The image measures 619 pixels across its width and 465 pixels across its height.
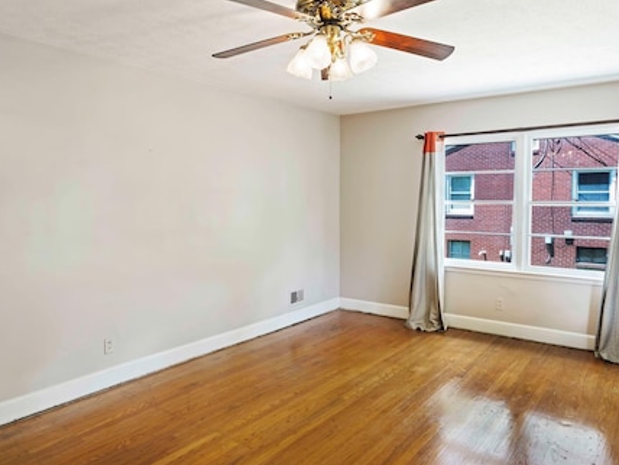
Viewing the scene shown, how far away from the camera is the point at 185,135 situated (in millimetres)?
3968

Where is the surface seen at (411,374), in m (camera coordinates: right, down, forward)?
(0.83, 1.14, 3.77)

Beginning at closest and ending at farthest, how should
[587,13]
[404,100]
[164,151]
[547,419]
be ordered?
[587,13] < [547,419] < [164,151] < [404,100]

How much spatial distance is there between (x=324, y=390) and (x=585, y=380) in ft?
6.69

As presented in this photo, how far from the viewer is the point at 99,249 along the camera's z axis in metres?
3.42

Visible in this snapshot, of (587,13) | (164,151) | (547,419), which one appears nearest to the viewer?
(587,13)

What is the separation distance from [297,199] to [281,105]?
1052 millimetres

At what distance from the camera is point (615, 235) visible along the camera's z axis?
4003 millimetres

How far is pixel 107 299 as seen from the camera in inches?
138

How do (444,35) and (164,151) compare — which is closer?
(444,35)

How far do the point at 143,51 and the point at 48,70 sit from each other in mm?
636

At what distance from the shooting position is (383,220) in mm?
5503

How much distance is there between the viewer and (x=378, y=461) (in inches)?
100

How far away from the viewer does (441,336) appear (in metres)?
4.76

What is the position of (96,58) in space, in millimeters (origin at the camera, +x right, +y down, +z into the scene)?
(-1554, -1268, 3310)

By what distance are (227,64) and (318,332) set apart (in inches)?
112

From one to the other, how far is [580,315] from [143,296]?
3.93 meters

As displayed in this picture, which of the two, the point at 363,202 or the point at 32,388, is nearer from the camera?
the point at 32,388

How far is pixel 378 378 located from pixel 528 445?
1.22 metres

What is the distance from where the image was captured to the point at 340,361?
13.3ft

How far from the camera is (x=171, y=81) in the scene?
3819mm

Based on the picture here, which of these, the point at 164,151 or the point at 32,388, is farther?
the point at 164,151

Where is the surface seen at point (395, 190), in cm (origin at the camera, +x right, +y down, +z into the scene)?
(101, -50, 538)
